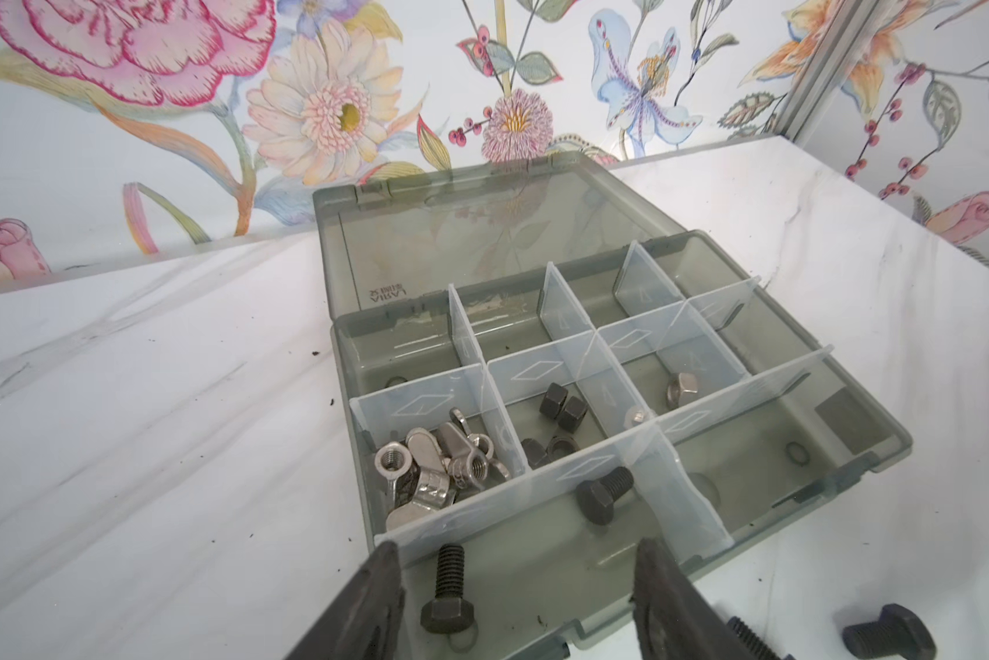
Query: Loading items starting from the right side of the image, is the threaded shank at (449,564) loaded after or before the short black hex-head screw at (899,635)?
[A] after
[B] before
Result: A
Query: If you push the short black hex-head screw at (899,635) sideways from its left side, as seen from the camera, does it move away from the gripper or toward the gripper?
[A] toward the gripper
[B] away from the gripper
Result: B
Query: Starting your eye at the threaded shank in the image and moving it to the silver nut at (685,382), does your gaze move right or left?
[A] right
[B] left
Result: A
